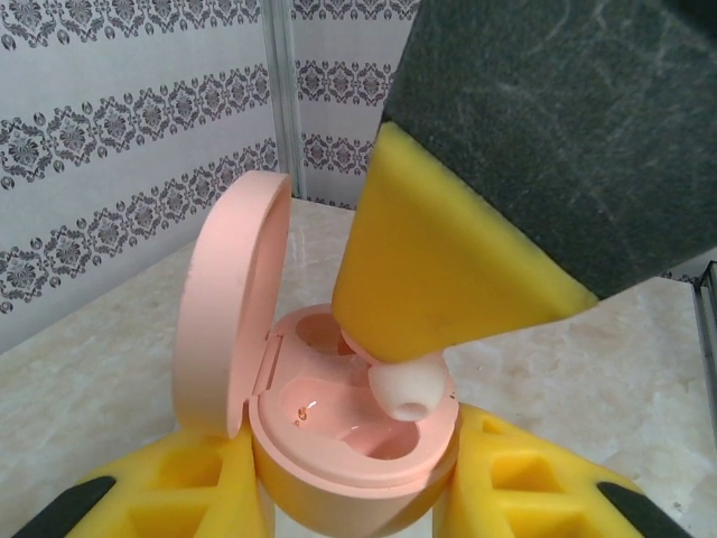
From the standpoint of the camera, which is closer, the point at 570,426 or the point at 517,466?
the point at 517,466

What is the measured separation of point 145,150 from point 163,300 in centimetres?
22.0

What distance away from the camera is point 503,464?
6.9cm

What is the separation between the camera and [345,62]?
75.3cm

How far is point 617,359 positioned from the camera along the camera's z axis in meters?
0.472

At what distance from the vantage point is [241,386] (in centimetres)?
7.3

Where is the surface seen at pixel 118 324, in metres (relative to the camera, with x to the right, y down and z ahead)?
(-0.291, 0.065, 0.548)

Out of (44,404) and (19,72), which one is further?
(19,72)

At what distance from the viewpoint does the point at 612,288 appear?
53 mm

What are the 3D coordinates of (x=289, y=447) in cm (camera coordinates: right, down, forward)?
(-1.0, 2.7, 6.9)

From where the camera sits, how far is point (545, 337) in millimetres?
505

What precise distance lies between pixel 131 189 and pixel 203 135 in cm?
15.5

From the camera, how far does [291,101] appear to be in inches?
32.77

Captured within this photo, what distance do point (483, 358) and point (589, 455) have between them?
0.137 metres

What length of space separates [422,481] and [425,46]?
0.061m

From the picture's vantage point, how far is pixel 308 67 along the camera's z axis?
0.793 metres

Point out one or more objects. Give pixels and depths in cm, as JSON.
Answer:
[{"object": "lid", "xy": [230, 303], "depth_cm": 5.7}, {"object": "pink charging case", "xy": [336, 448], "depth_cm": 6.9}]

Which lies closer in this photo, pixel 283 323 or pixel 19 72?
pixel 283 323
